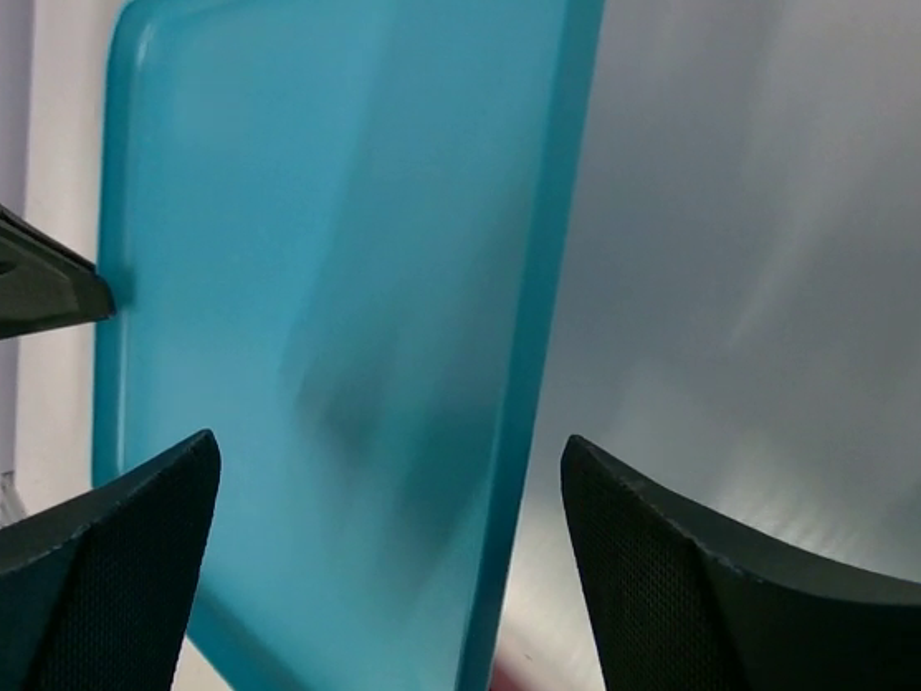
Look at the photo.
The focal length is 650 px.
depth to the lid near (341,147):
139 mm
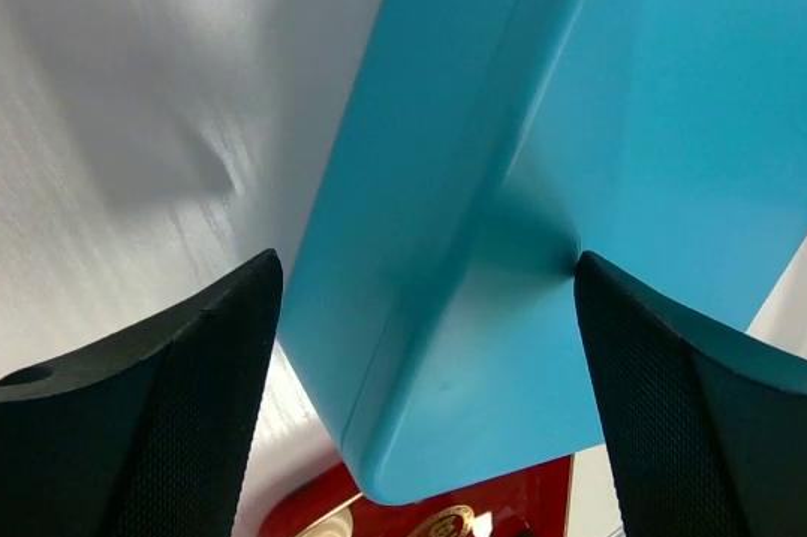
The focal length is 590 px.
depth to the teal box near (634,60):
126 mm
